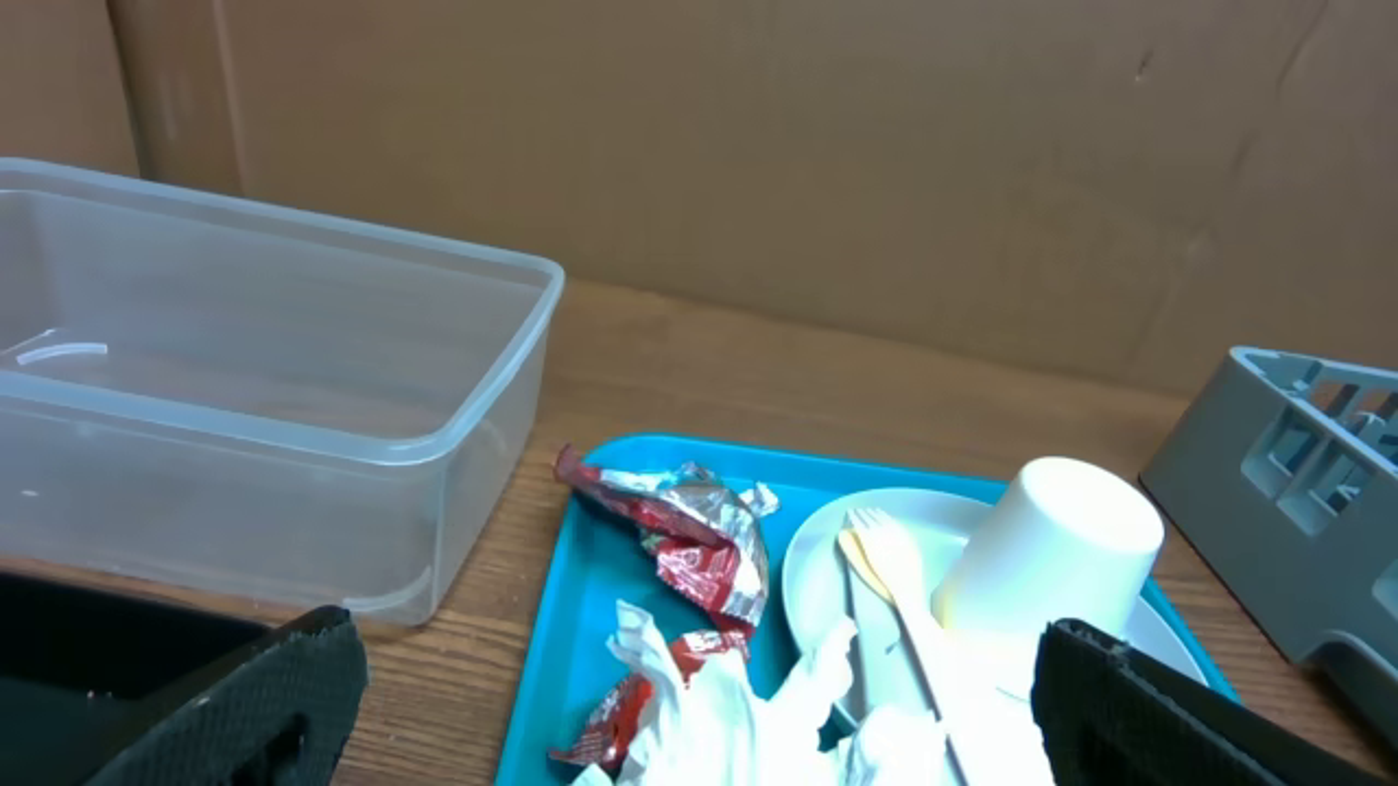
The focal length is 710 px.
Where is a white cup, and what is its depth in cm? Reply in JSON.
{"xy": [1060, 553], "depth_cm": 27.4}
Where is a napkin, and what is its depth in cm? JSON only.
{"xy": [715, 734], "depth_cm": 20.7}
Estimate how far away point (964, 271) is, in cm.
58.7
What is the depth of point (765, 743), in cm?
20.3
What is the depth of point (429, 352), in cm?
40.6
